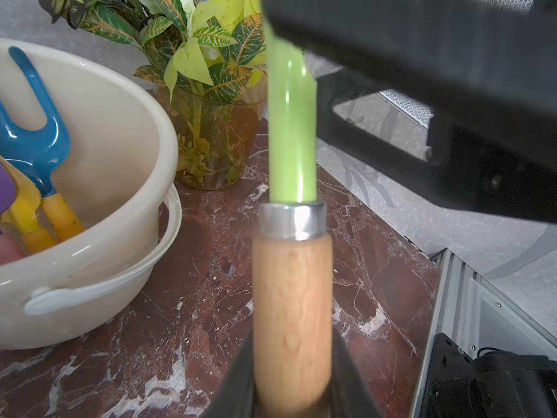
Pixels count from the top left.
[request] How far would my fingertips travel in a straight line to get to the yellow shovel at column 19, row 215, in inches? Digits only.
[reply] 10.6
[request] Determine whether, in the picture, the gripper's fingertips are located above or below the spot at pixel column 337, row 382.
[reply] above
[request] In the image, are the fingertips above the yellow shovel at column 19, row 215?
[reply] no
